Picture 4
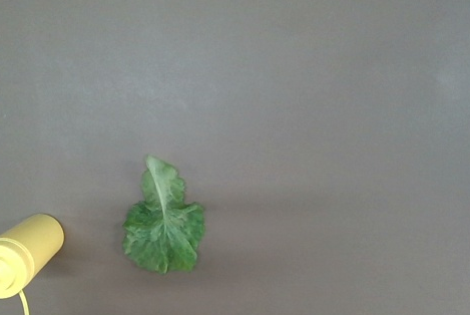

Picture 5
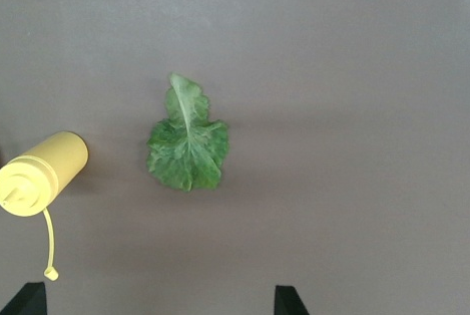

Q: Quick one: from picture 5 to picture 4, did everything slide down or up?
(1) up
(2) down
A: 2
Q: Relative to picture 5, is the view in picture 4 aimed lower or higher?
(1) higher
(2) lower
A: 1
